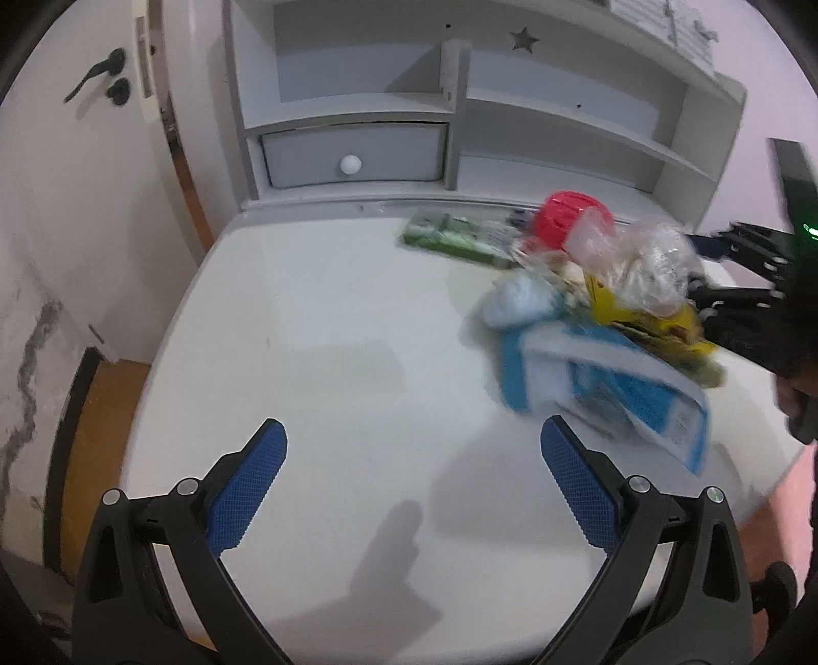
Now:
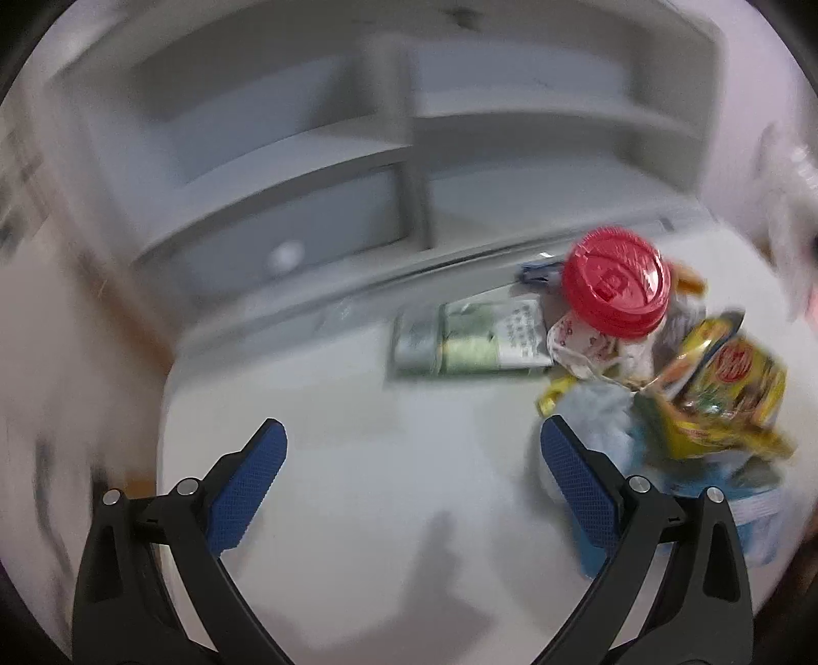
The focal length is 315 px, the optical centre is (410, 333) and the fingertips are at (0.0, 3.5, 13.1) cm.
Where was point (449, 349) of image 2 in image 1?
[443, 233]
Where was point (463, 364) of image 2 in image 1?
[450, 242]
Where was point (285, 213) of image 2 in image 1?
[359, 135]
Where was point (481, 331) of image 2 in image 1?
[469, 232]
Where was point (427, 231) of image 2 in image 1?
[452, 177]
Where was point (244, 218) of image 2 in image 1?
[329, 130]
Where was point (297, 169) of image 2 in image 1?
[372, 108]
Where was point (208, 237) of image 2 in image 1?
[299, 135]
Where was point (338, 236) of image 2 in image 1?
[390, 163]
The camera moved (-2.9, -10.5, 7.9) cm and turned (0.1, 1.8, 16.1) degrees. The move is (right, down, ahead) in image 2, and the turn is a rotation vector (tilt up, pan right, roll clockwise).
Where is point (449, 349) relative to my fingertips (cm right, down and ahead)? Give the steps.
Same point in image 1: (443, 233)
Lens distortion: small
Without the rotation = (443, 233) rotated by (-0.1, -1.8, -16.1) degrees = (404, 230)
Parallax in y = 230 - 349 = -119 px
Pixels from centre = 230 - 333 = -103 px
Depth = (focal length * move down - pixels from centre * move ahead) / parallax = (315 * (-10.5) - (-103) * 7.9) / (-119) = (-3307.5 - (-813.7)) / (-119) = -2493.8 / (-119) = 21.0 cm
Right of the camera = (x - centre x) * depth / focal length = (449 - 410) * 21.0 / 315 = 2.6 cm
Down from the camera = (y - centre y) * depth / focal length = (349 - 333) * 21.0 / 315 = 1.1 cm
From the fingertips = (right, down, depth) - fingertips = (2.6, 1.1, 21.0) - (0.0, 3.5, 13.1) = (2.6, -2.4, 7.9) cm
Would closing now pinch that exact spot? no
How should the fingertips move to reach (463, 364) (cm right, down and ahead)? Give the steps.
Same point in image 1: (450, 242)
Lens distortion: small
Without the rotation = (450, 242) rotated by (-0.1, -1.8, -16.1) degrees = (413, 237)
Parallax in y = 237 - 364 = -127 px
Pixels from centre = 237 - 333 = -96 px
Depth = (focal length * move down - pixels from centre * move ahead) / parallax = (315 * (-10.5) - (-96) * 7.9) / (-127) = (-3307.5 - (-758.4)) / (-127) = -2549.1 / (-127) = 20.1 cm
Right of the camera = (x - centre x) * depth / focal length = (463 - 410) * 20.1 / 315 = 3.4 cm
Down from the camera = (y - centre y) * depth / focal length = (364 - 333) * 20.1 / 315 = 2.0 cm
From the fingertips = (right, down, depth) - fingertips = (3.4, 2.0, 20.1) - (0.0, 3.5, 13.1) = (3.4, -1.5, 7.0) cm
Would closing now pinch that exact spot? no
